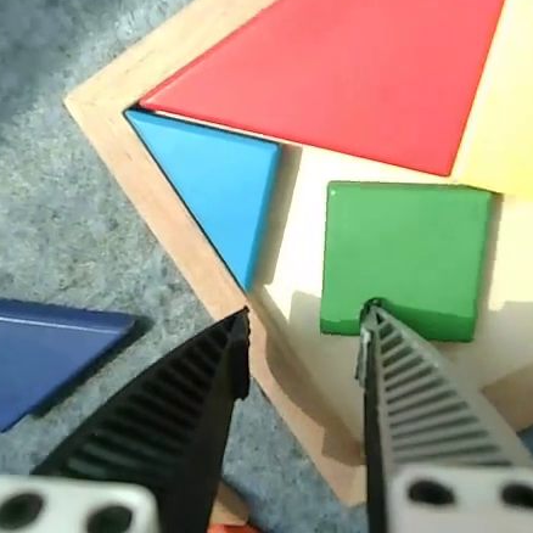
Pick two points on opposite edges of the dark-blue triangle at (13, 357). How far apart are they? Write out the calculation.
Real span: about 3.4 cm
Opposite edges: (4, 431), (21, 301)
Span in the image = sqrt((21 - 4)^2 + (431 - 301)^2) = 131 px
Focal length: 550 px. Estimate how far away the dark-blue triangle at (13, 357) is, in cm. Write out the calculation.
Depth = focal length * real span / span in the image = 550 * 3.4 / 131 = 14.3 cm
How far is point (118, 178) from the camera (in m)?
0.123
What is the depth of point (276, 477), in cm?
15.0
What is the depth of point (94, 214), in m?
0.135
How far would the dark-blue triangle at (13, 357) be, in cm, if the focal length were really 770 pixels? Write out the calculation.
Depth = focal length * real span / span in the image = 770 * 3.4 / 131 = 20.0 cm
